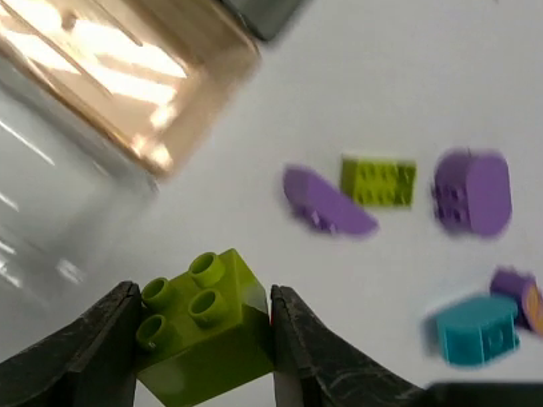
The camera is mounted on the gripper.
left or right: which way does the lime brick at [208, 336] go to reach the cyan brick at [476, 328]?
right
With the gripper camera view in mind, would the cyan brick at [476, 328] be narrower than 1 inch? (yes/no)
no
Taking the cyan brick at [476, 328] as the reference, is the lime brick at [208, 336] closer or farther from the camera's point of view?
closer
